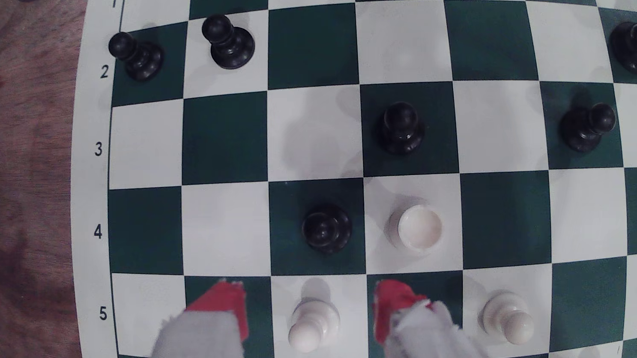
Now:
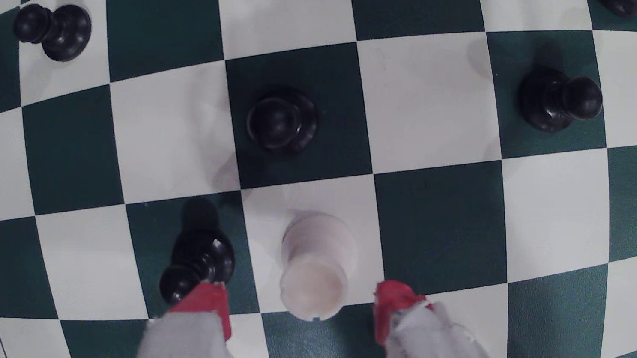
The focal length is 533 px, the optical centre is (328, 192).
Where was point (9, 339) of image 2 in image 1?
[122, 295]
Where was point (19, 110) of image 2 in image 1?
[180, 101]
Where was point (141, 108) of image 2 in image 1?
[292, 112]
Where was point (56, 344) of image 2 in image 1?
[172, 300]
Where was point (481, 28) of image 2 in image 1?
[536, 78]
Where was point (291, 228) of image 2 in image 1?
[397, 210]
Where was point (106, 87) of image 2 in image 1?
[264, 93]
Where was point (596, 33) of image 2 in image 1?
[616, 85]
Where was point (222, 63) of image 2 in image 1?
[357, 86]
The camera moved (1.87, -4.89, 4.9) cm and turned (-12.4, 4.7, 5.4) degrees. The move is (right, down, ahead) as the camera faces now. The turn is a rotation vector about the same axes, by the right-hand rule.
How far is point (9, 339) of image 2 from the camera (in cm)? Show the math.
Same point in image 1: (122, 295)
Lens distortion: too large to triangulate
Depth by eye ≈ 15.9 cm
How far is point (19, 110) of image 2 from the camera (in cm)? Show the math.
Same point in image 1: (180, 101)
Lens distortion: too large to triangulate
Depth by eye ≈ 14.7 cm
